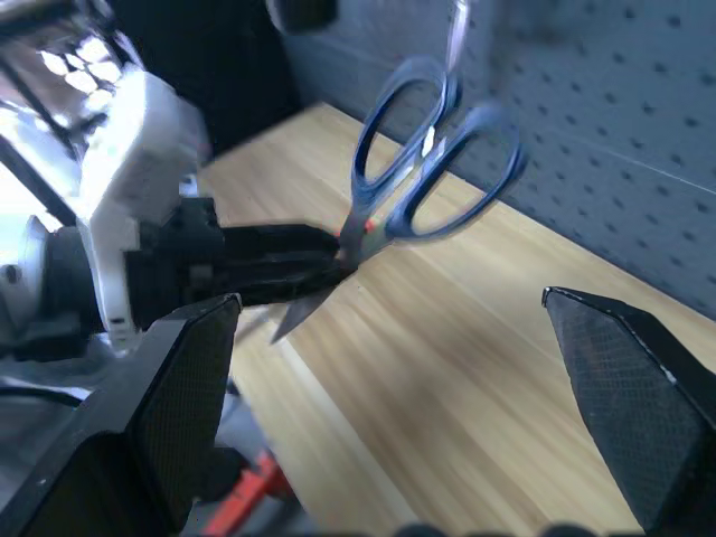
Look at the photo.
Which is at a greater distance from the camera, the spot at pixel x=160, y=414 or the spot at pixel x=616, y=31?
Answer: The spot at pixel x=616, y=31.
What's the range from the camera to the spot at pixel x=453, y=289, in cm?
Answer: 36.1 cm.
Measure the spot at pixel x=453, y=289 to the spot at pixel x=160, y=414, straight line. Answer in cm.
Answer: 31.5 cm.
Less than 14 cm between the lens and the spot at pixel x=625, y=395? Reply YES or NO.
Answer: YES.
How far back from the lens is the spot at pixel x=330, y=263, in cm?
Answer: 22.7 cm.
